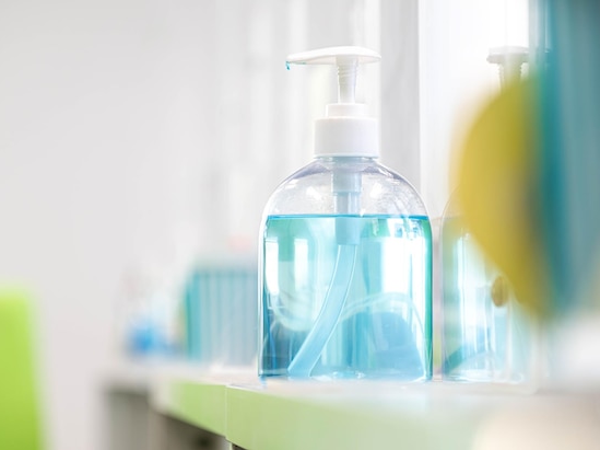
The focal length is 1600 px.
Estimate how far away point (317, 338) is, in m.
0.818
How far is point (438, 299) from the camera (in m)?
0.850
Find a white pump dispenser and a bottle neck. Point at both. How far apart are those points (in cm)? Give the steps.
White pump dispenser: pixel (343, 254), depth ≈ 81.6 cm
Bottle neck: pixel (346, 159), depth ≈ 84.8 cm
Difference across the image ≈ 5.0 cm
Depth difference = 84.8 − 81.6 = 3.2 cm
Total distance = √(difference across the image² + depth difference²) = √(5.0² + 3.2²) = 5.9 cm
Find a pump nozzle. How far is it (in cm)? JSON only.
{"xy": [344, 112], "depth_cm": 85.4}
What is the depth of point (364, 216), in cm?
82.5
